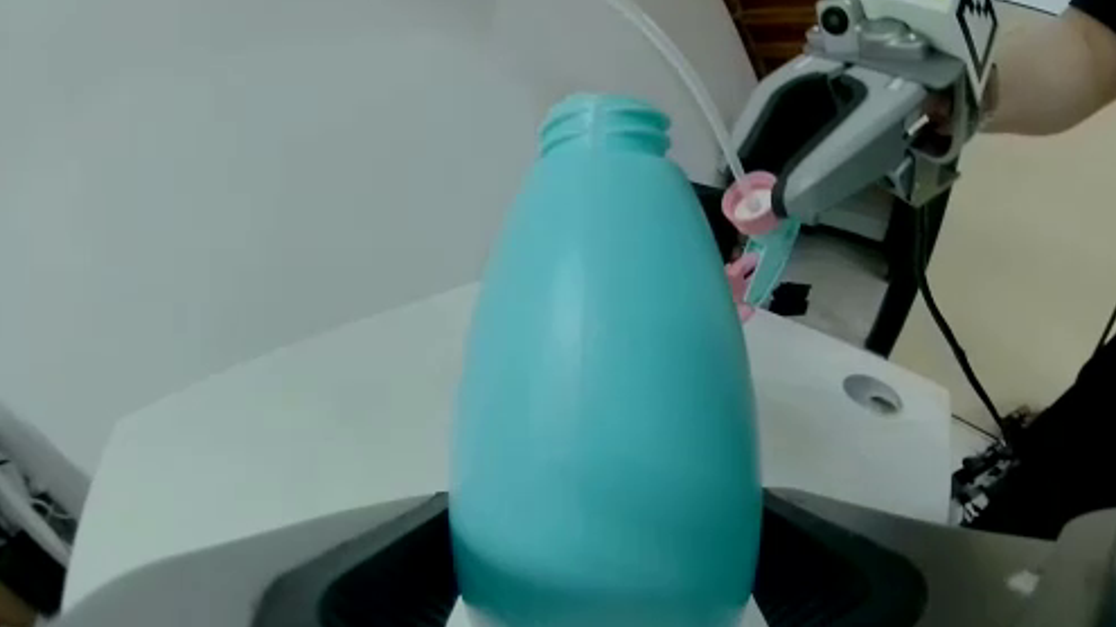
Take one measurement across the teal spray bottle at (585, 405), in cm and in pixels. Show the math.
True span ~ 5.7 cm
Edge pixels: (456, 405), (754, 405)
Span in the image = 754 - 456 = 298 px
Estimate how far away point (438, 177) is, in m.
0.918
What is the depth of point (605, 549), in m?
0.051
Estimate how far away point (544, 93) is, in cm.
103.1
